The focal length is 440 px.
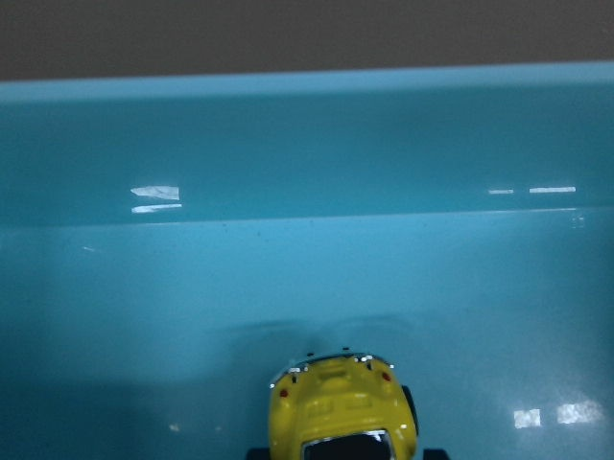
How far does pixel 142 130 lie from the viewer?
128 millimetres

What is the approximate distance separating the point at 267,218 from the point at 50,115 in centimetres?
9.0

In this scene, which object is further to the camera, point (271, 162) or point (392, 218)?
point (392, 218)

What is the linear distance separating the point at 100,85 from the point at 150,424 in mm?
130

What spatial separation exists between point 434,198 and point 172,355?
124 millimetres

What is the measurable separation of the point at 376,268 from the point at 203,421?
0.302ft

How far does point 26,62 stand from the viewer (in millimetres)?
199

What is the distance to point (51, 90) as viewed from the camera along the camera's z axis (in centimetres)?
11.1

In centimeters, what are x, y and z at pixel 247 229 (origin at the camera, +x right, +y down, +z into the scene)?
(-2.5, 0.0, 18.7)

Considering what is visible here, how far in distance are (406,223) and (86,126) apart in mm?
124

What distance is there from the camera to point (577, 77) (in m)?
0.111

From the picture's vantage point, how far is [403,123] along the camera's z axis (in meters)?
0.130

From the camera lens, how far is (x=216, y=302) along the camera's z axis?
18.2 centimetres

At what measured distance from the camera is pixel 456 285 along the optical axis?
0.598 ft

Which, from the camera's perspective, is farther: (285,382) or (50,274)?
(50,274)

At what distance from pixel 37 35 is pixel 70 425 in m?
0.171

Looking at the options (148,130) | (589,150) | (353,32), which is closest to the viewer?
(148,130)

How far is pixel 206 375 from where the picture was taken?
0.177 m

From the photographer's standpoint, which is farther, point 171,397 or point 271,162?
point 171,397

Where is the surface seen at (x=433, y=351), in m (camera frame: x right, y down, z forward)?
(0.051, 0.050, 0.178)

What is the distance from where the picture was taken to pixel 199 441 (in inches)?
6.83

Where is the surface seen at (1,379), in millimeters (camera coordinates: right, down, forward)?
(-124, 61, 178)

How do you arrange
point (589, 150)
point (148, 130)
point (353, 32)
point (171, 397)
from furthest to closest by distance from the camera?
point (353, 32) > point (171, 397) > point (589, 150) > point (148, 130)
